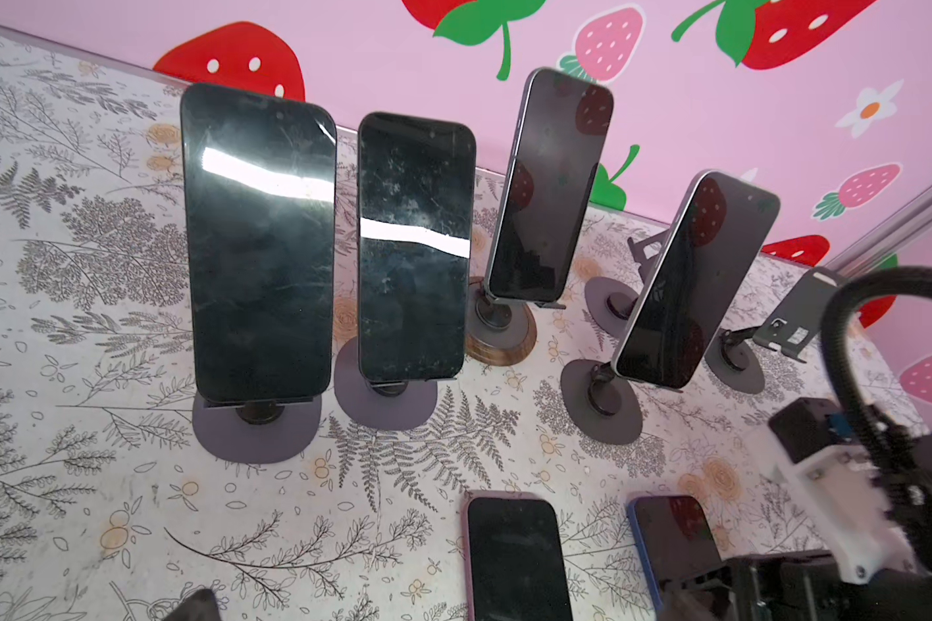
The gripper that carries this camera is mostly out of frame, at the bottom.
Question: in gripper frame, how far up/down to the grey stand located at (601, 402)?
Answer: For the arm to point straight at the grey stand located at (601, 402), its up/down shift in the end effector's frame is 12.5 cm down.

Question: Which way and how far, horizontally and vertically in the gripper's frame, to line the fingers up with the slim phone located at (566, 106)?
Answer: The sideways and vertical offset from the gripper's axis to the slim phone located at (566, 106) is 9.0 cm to the right and 9.7 cm up.

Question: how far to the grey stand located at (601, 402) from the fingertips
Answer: 34.1 cm, roughly.

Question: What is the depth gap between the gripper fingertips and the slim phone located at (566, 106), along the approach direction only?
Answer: Approx. 28.1 cm.

